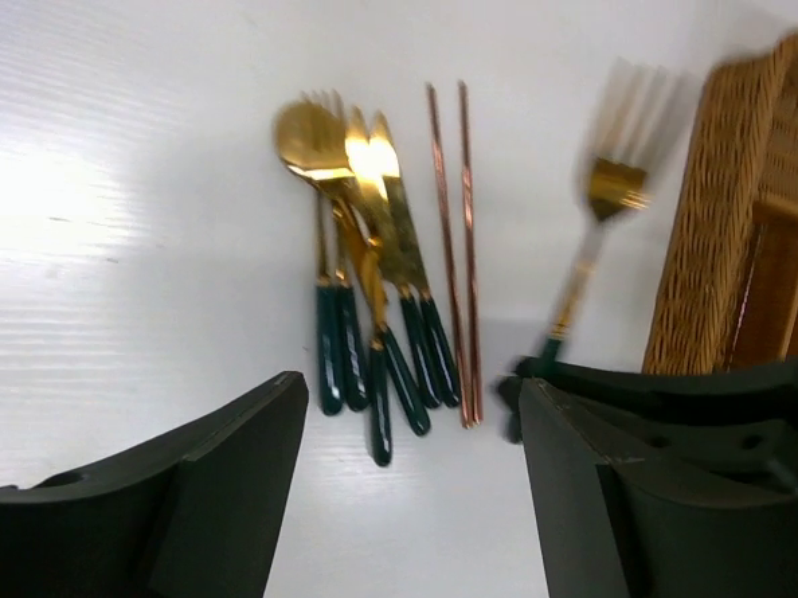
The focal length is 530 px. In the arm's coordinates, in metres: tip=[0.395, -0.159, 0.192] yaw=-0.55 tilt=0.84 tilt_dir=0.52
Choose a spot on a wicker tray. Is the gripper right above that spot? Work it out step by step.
Wicker tray: at (762, 261)
Spot straight below the gripper: (275, 309)
Error right in the image ≈ 0.420 m
Error up in the image ≈ 0.023 m
Image right, in the arm's axes = (cos(yaw), sin(yaw)) = (cos(-0.55), sin(-0.55)) = (0.853, -0.523)
Image up, in the arm's axes = (-sin(yaw), cos(yaw)) = (0.523, 0.853)
Move = error right * image right + error up * image up = 0.420 * (0.853, -0.523) + 0.023 * (0.523, 0.853) = (0.370, -0.200) m
Target = tip + move = (0.395, -0.159) + (0.370, -0.200) = (0.765, -0.359) m
Length of the move = sqrt(0.370^2 + (-0.200)^2) = 0.421 m
Lined up (within 0.02 m)? 0.421 >= 0.02, so no
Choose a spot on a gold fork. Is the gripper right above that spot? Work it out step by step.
Gold fork: at (642, 121)
Spot straight below the gripper: (275, 309)
Error right in the image ≈ 0.282 m
Error up in the image ≈ 0.132 m
Image right, in the arm's axes = (cos(yaw), sin(yaw)) = (cos(-0.55), sin(-0.55)) = (0.853, -0.523)
Image up, in the arm's axes = (-sin(yaw), cos(yaw)) = (0.523, 0.853)
Move = error right * image right + error up * image up = 0.282 * (0.853, -0.523) + 0.132 * (0.523, 0.853) = (0.310, -0.035) m
Target = tip + move = (0.395, -0.159) + (0.310, -0.035) = (0.705, -0.194) m
Length of the move = sqrt(0.310^2 + (-0.035)^2) = 0.312 m
Lined up (within 0.02 m)? 0.312 >= 0.02, so no
